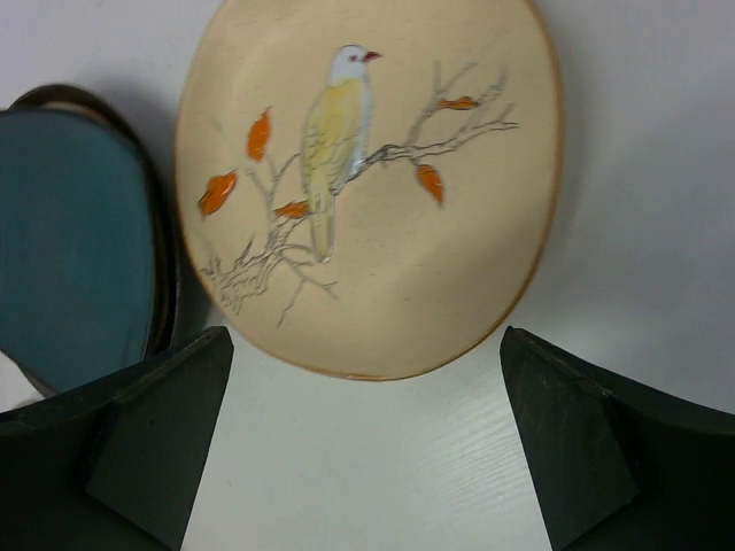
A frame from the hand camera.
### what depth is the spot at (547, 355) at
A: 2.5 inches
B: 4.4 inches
B

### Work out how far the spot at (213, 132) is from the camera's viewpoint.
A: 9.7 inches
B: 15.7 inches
A

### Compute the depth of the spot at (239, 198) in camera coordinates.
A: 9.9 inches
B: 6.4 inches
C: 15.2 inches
A

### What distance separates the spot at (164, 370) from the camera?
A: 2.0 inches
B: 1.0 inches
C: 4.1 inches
C

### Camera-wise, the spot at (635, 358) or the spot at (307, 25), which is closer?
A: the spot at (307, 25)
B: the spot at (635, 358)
B

